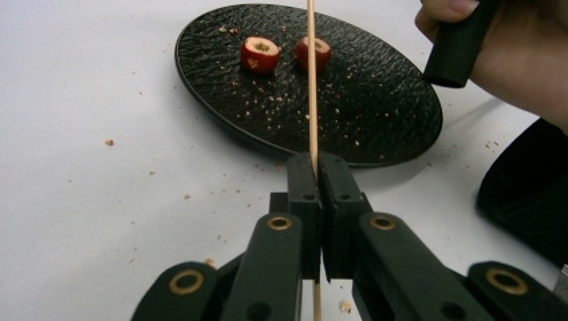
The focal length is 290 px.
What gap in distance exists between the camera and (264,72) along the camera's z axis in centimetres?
22.1

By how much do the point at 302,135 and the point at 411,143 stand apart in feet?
0.244

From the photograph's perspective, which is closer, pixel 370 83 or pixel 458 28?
pixel 458 28

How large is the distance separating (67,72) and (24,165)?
0.080 metres

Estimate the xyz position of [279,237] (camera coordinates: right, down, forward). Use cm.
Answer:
(-0.1, 1.7, 6.6)

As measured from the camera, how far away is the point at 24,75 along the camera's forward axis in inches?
7.16

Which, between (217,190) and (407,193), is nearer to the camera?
(217,190)

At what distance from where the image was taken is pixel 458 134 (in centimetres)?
25.2

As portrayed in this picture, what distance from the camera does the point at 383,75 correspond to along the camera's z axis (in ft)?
0.860

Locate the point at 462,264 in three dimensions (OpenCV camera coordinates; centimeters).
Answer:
(10.0, 5.8, 16.2)

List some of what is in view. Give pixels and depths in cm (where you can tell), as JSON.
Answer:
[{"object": "thin wooden skewer", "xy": [312, 80]}, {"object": "plate", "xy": [374, 100], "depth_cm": 23.6}]

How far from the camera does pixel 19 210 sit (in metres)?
0.128

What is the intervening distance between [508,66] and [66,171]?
0.236 meters

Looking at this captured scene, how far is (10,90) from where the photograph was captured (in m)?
0.171

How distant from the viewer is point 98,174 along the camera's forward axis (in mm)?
148

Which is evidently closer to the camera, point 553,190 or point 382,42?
point 553,190

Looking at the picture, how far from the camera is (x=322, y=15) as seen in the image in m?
0.300

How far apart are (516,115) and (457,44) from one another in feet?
0.680
